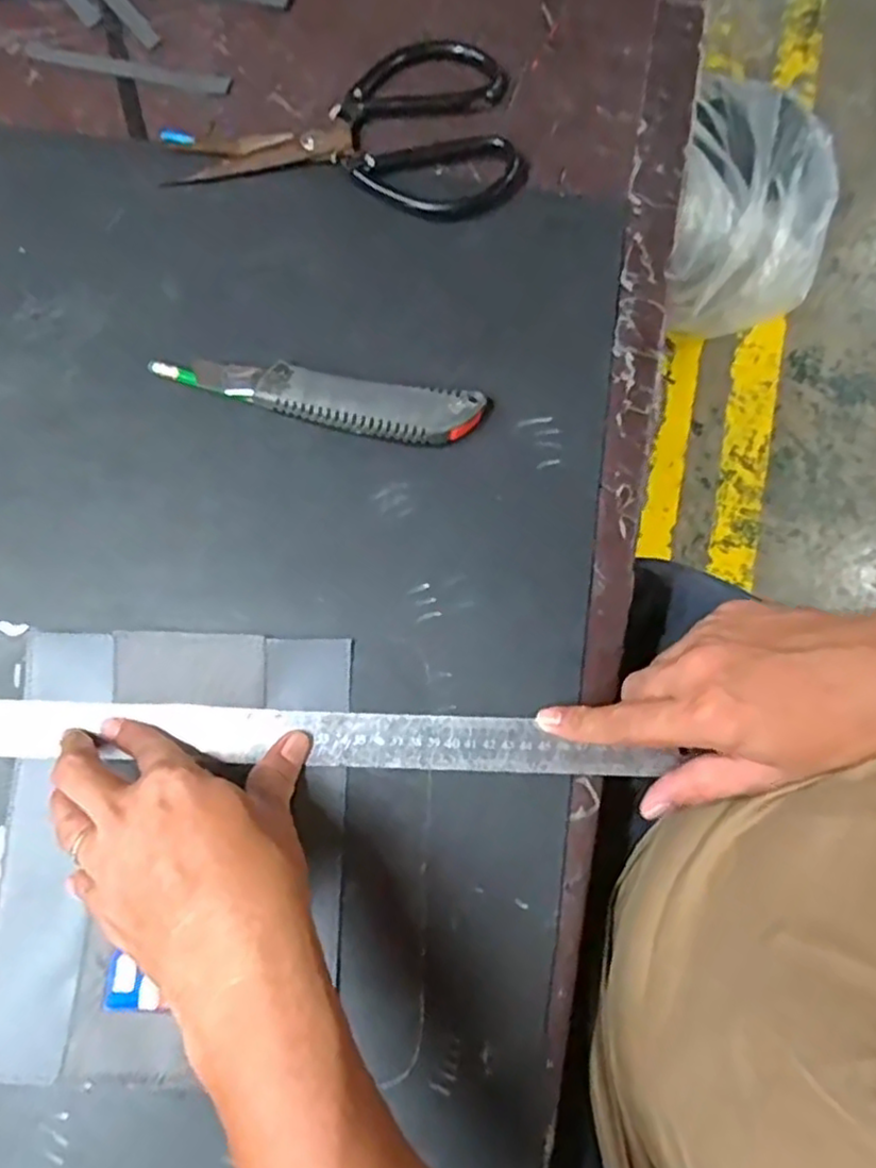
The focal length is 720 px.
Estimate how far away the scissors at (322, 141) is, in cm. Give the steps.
Edge pixels: (162, 142), (503, 67)
True span parallel to the image plane ≈ 22.4 cm
Apparent span = √((503 - 162)² + (142 - 67)²) = 349 px
Depth = focal length · true span / apparent span = 720 · 22.4 / 349 = 46.2 cm
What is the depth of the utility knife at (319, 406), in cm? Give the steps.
Edge pixels: (149, 372), (479, 423)
True span parallel to the image plane ≈ 19.4 cm
Apparent span = √((479 - 149)² + (423 - 372)²) = 334 px
Depth = focal length · true span / apparent span = 720 · 19.4 / 334 = 41.8 cm
